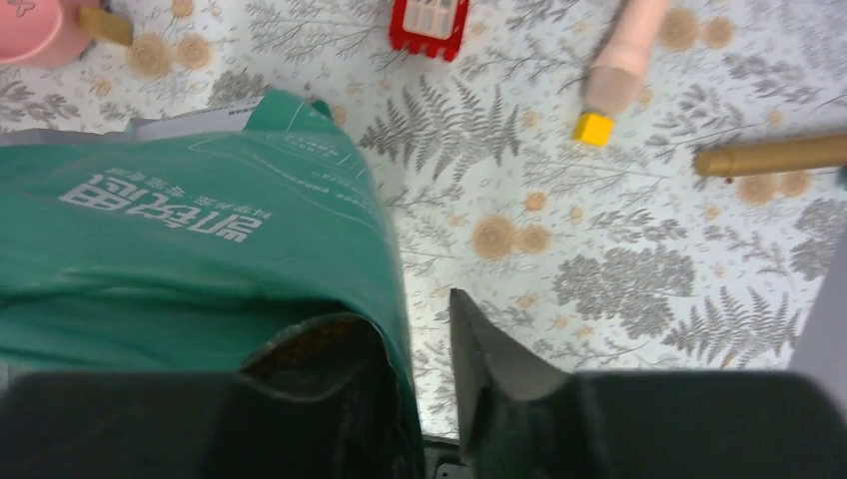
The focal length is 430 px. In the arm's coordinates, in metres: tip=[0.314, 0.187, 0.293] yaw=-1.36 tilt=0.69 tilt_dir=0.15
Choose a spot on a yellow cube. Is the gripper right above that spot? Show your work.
Yellow cube: pixel (595, 125)
Where the gripper would land: (416, 209)
Offset right in the picture ≈ 0.168 m
Offset up in the picture ≈ 0.080 m
Picture right, in the arm's axes = (cos(yaw), sin(yaw)) = (cos(-1.36), sin(-1.36)) = (0.209, -0.978)
Picture up, in the arm's axes = (-sin(yaw), cos(yaw)) = (0.978, 0.209)
Move = offset right × picture right + offset up × picture up = 0.168 × (0.209, -0.978) + 0.080 × (0.978, 0.209) = (0.113, -0.148) m
Target = tip + move = (0.314, 0.187) + (0.113, -0.148) = (0.427, 0.039) m
Length of the move = √(0.113² + (-0.148)²) = 0.186 m
Lined up (within 0.02 m)? 0.186 ≥ 0.02, so no
